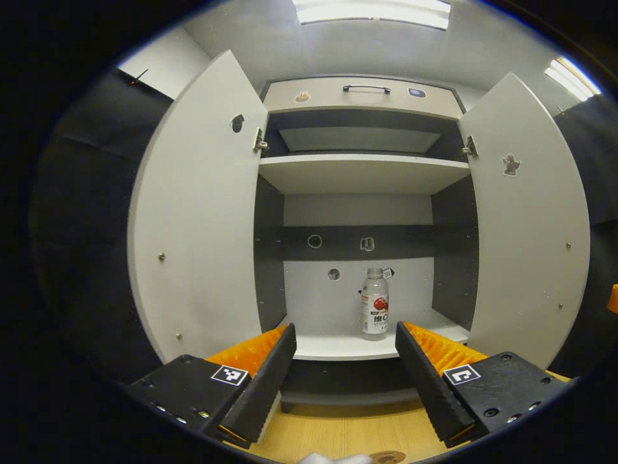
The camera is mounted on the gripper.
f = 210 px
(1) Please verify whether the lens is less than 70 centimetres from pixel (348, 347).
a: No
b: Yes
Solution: b
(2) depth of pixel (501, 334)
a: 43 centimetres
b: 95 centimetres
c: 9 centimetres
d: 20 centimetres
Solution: d
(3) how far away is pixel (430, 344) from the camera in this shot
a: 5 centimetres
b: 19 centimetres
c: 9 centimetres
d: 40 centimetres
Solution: c
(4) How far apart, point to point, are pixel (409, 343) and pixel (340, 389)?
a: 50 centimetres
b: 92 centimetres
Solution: a
